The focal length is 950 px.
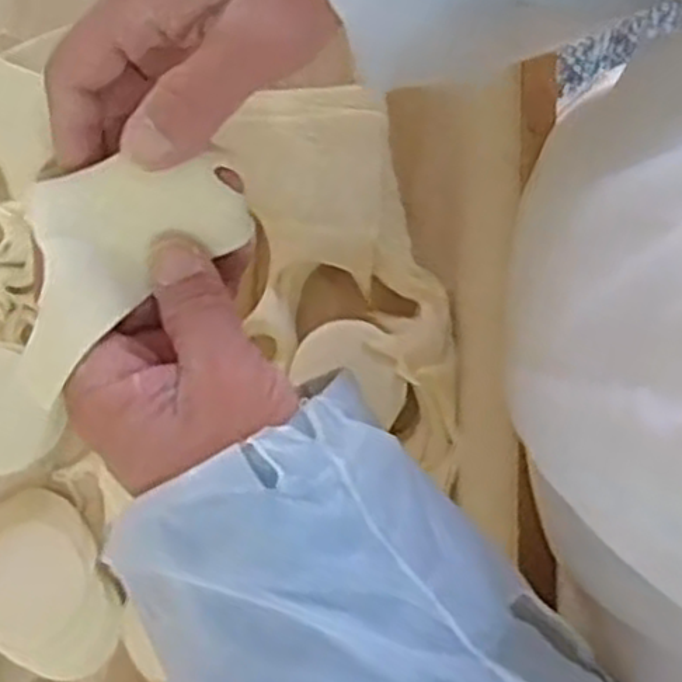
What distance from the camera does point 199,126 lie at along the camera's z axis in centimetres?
28.7

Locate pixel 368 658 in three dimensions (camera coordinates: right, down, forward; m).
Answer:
(0.006, 0.085, 0.284)

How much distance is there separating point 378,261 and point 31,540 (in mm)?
227

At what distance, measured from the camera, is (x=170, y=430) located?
28.5cm

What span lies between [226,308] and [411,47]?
106 millimetres

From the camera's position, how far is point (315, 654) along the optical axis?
11.17 inches

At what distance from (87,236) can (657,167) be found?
17.7 cm

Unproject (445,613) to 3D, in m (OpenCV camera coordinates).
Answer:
(0.028, 0.076, 0.296)

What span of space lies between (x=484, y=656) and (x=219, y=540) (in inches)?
3.27

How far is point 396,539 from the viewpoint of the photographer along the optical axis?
29.8cm

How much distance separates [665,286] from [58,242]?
18.0 cm

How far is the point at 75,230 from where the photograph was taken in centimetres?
30.3

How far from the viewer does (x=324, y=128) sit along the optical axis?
1.653ft

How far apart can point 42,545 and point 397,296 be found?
22.3cm

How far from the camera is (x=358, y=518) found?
0.290m

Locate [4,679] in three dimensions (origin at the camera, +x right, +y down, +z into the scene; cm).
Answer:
(-18.3, 17.9, 53.5)

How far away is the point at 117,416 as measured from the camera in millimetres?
292

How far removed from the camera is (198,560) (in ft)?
0.935
